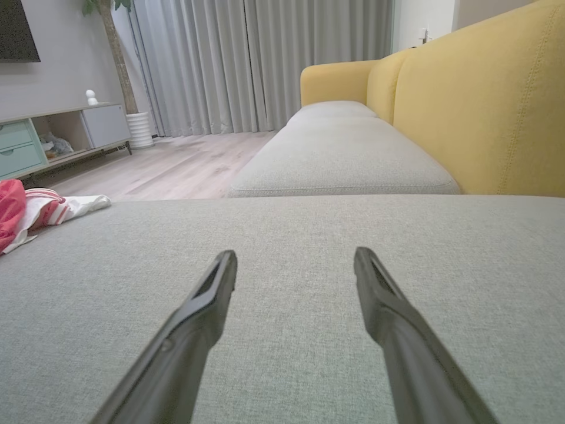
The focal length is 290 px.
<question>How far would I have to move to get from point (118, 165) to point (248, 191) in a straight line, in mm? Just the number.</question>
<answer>2463</answer>
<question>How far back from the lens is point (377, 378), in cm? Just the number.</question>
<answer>17.9</answer>
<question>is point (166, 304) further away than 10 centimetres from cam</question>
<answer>Yep</answer>
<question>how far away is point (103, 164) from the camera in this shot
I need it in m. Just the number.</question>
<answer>2.782</answer>
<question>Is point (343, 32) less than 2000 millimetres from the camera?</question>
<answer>Nope</answer>
